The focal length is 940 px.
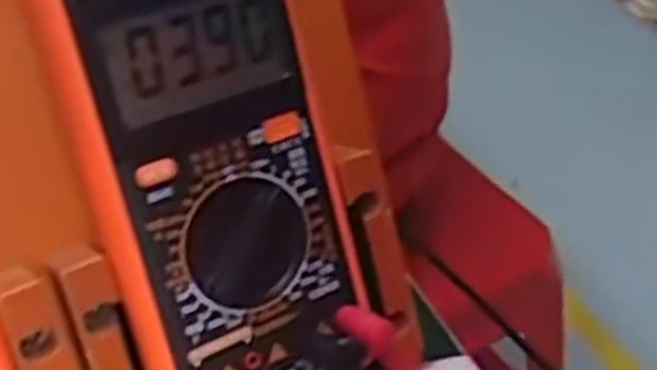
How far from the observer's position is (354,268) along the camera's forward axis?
0.352 meters

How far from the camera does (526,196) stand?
2924 mm

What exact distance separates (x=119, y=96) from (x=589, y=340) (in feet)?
3.796

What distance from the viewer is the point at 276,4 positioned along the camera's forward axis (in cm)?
32.3

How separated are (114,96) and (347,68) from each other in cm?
10.4

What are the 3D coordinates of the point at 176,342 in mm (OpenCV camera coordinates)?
(-51, 53, 323)

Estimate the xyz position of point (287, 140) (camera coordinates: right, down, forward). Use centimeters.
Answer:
(-1.4, -1.6, 33.2)

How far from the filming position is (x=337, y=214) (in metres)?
0.348

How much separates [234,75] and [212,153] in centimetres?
2.7

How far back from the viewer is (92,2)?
293 millimetres

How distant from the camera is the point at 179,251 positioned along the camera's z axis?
31.9cm

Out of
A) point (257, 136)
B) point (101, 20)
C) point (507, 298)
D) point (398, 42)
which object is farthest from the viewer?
point (507, 298)

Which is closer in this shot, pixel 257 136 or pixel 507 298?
pixel 257 136

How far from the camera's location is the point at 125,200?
309mm

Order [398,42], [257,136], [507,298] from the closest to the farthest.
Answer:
[257,136] < [398,42] < [507,298]

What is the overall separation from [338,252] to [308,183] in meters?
0.030

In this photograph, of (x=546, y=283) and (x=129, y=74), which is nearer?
(x=129, y=74)

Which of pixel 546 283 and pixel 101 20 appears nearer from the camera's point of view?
pixel 101 20

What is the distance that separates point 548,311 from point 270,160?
2.060 ft

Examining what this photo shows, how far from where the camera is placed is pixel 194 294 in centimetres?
32.4

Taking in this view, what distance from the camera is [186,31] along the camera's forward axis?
30.9cm

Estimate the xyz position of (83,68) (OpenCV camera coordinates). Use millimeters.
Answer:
(-76, -37, 297)

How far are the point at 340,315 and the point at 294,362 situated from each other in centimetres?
2.4
